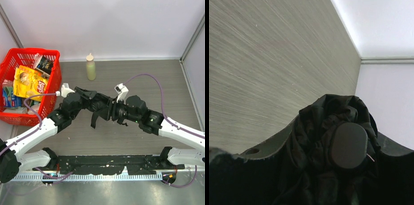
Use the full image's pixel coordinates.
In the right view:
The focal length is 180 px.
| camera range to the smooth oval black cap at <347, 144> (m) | 0.08 |
